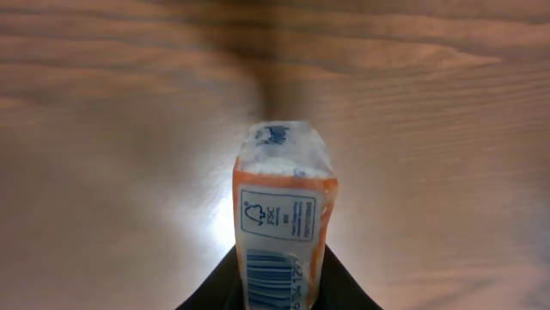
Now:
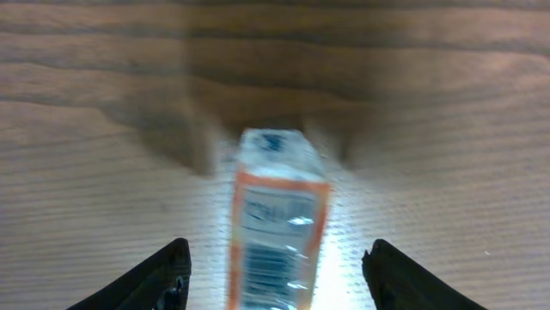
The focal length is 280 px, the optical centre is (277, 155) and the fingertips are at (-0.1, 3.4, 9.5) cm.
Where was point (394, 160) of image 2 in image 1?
[361, 115]
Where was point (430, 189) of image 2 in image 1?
[384, 135]
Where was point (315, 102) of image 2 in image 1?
[311, 73]
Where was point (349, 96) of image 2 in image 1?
[333, 70]
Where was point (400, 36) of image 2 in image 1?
[366, 31]
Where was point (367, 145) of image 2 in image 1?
[345, 103]
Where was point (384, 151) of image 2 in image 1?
[355, 108]
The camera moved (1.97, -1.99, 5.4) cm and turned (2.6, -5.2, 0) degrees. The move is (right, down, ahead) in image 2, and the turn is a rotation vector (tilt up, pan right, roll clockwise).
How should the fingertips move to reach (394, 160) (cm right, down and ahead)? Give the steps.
Same point in image 1: (361, 115)
Lens distortion: small
With the camera's turn undone = (361, 115) rotated by (-2.6, 5.2, 0) degrees = (389, 127)
Disparity in y = 127 - 160 = -33 px
Pixels from centre = 127 - 155 = -28 px
Depth = (focal length * move down - pixels from centre * move ahead) / disparity = (280 * (-1.99) - (-28) * 5.4) / (-33) = (-557.2 - (-151.2)) / (-33) = -406 / (-33) = 12.3 cm
Right of the camera = (x - centre x) * depth / focal length = (394 - 277) * 12.3 / 280 = 5.1 cm
Down from the camera = (y - centre y) * depth / focal length = (160 - 155) * 12.3 / 280 = 0.2 cm
Offset = (right, down, depth) - fingertips = (5.1, 0.2, 12.3) - (-0.1, 3.4, 9.5) = (5.2, -3.2, 2.8) cm
Between the fingers? no
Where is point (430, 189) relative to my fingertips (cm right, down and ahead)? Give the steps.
Same point in image 1: (384, 135)
Lens distortion: small
With the camera's turn undone = (384, 135) rotated by (-2.6, 5.2, 0) degrees = (414, 147)
Disparity in y = 147 - 189 = -42 px
Pixels from centre = 147 - 155 = -8 px
Depth = (focal length * move down - pixels from centre * move ahead) / disparity = (280 * (-1.99) - (-8) * 5.4) / (-42) = (-557.2 - (-43.2)) / (-42) = -514 / (-42) = 12.2 cm
Right of the camera = (x - centre x) * depth / focal length = (430 - 277) * 12.2 / 280 = 6.7 cm
Down from the camera = (y - centre y) * depth / focal length = (189 - 155) * 12.2 / 280 = 1.5 cm
Offset = (right, down, depth) - fingertips = (6.7, 1.5, 12.2) - (-0.1, 3.4, 9.5) = (6.8, -1.9, 2.7) cm
Between the fingers? no
